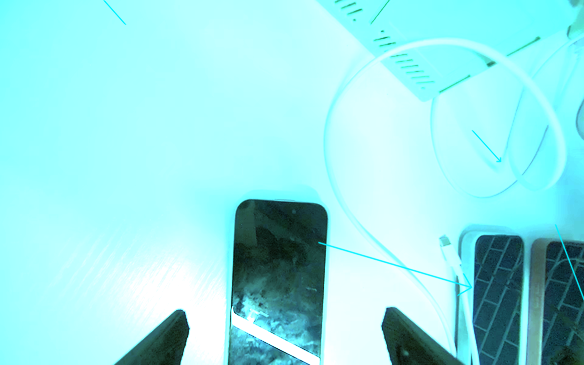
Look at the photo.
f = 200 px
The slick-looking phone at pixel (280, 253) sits 15.0 centimetres from the camera.
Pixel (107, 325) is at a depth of 13.1 centimetres.
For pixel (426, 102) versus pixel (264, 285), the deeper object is pixel (426, 102).
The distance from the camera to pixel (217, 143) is 14.7 centimetres.
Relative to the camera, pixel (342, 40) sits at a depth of 17.1 centimetres.
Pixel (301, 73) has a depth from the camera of 16.2 centimetres.
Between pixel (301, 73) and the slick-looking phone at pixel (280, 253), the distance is 13.2 centimetres.
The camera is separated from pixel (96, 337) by 13.0 centimetres.
